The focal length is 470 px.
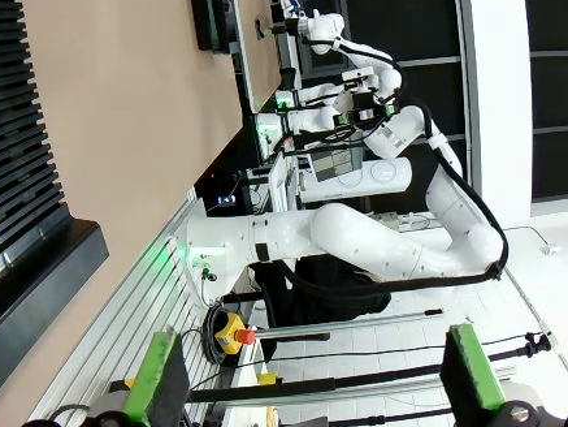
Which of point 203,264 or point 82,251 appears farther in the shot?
point 203,264

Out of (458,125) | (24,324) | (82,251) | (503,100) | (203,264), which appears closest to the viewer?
(24,324)

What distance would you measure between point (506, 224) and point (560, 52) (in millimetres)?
2087

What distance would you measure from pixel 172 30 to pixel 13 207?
50.4cm

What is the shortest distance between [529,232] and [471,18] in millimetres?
2420

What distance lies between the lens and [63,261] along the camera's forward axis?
11.32 inches

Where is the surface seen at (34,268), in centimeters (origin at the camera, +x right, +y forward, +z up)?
(-15.9, 26.9, -3.5)

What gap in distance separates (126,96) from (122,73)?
28mm

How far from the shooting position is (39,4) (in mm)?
340

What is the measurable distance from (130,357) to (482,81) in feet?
15.307

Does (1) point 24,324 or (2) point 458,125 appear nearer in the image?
(1) point 24,324

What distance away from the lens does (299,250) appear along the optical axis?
1.040 m

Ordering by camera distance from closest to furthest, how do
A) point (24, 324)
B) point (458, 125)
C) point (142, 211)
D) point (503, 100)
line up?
point (24, 324), point (142, 211), point (503, 100), point (458, 125)

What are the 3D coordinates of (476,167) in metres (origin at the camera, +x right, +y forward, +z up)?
(2.140, 4.932, 0.514)

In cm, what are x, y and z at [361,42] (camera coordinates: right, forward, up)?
(80.5, 469.0, 180.3)

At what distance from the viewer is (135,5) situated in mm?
549

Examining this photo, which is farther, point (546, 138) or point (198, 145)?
point (546, 138)

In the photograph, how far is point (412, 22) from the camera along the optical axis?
14.929ft

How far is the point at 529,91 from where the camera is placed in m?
4.448

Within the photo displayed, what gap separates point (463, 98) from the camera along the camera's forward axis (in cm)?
481.3

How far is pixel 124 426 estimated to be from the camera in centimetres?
9.5

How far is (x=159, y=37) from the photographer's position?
2.060 ft

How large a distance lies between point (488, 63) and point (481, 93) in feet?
1.071
